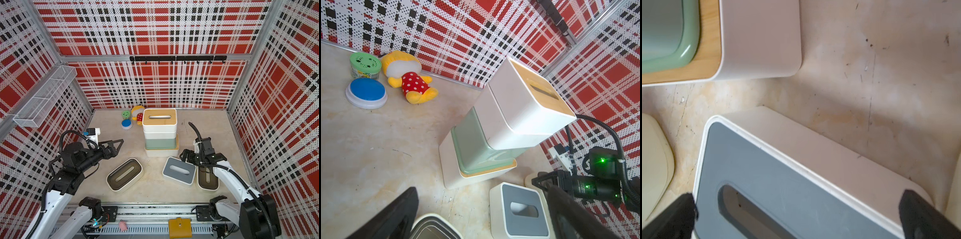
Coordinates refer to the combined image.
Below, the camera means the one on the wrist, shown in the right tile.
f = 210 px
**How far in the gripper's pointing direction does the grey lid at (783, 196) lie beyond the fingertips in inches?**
1.5 inches.

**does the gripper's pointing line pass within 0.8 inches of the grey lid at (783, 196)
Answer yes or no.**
No.

